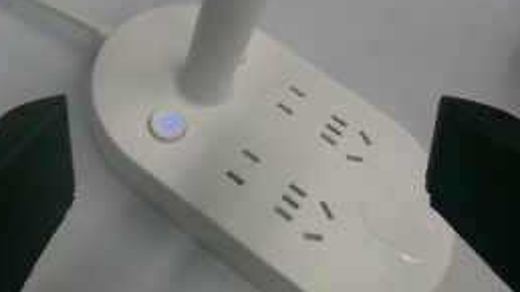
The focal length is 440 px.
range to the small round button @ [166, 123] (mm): 185
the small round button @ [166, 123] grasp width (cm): 1.5
